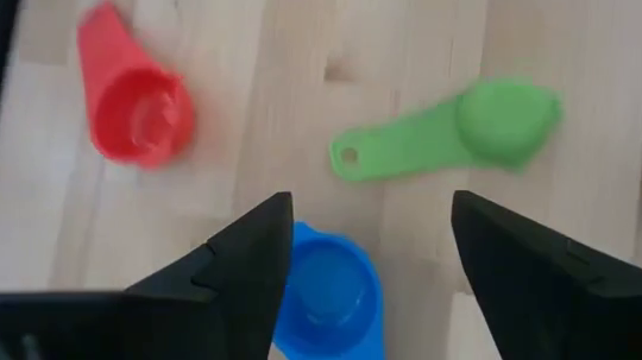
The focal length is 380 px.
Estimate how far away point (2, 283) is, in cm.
26.1
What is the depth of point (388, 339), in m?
0.22
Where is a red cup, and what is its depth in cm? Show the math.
Pixel: (140, 112)
Opposite edges: (89, 124), (155, 62)
Span in the image = √((155 - 89)² + (124 - 62)²) = 91 px
Physical span ≈ 5.6 cm
Depth = focal length × physical span / span in the image = 380 × 5.6 / 91 = 23.4 cm
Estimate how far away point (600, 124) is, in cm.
21.8
